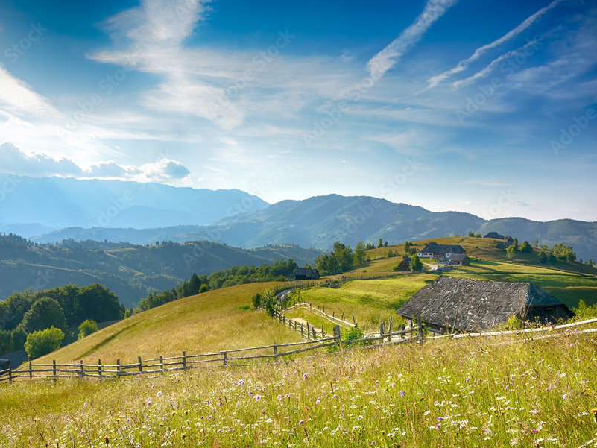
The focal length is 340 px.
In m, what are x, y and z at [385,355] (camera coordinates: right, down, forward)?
(2.24, 3.44, 8.73)

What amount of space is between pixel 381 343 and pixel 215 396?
11427 millimetres

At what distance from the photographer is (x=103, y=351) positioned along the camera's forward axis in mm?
48994

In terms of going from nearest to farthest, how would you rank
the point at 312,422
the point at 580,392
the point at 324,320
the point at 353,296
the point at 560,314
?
the point at 580,392
the point at 312,422
the point at 560,314
the point at 324,320
the point at 353,296

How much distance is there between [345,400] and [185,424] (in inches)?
102

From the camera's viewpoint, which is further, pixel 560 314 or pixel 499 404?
pixel 560 314

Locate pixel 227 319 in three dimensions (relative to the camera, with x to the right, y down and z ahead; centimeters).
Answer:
(-1040, 1428, 4951)

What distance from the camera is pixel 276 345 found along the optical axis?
17868 mm

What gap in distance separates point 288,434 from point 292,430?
0.09 meters

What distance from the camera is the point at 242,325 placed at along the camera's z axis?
44111 mm

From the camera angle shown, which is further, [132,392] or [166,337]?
[166,337]

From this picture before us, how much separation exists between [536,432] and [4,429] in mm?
13210

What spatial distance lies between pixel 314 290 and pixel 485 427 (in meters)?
64.1

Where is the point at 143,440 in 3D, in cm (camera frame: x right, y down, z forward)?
(-246, 347, 534)

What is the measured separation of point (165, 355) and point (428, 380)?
35606 millimetres

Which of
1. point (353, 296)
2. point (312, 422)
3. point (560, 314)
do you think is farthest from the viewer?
point (353, 296)

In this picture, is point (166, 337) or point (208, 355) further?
point (166, 337)

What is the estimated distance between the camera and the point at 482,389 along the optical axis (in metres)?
5.09

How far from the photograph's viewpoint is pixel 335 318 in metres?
39.4

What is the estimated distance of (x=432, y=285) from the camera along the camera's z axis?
1300 inches

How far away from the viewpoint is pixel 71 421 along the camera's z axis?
793 cm

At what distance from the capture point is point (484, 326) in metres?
25.4

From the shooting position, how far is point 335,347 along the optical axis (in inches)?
681
